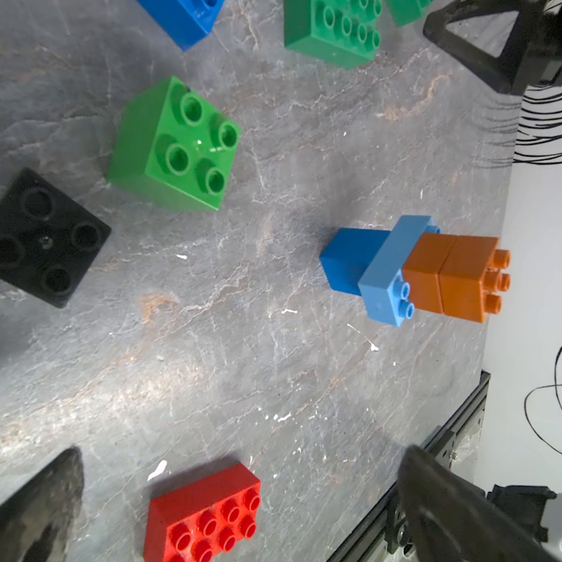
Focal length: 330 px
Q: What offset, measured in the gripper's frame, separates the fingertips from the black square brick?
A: Left by 64 mm, then up by 52 mm, then forward by 35 mm.
